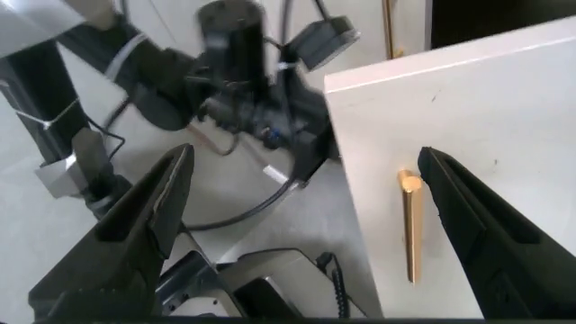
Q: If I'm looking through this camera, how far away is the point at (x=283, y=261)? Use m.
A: 0.706 metres
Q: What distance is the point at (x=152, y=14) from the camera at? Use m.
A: 0.623 metres
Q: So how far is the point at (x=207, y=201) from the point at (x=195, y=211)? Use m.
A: 0.045 metres
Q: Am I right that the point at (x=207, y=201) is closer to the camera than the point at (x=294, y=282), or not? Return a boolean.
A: false
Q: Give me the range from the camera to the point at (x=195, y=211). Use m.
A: 0.883 metres
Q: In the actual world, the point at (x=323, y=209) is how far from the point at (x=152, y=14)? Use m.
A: 0.746 metres
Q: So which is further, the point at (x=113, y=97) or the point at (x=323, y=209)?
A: the point at (x=323, y=209)
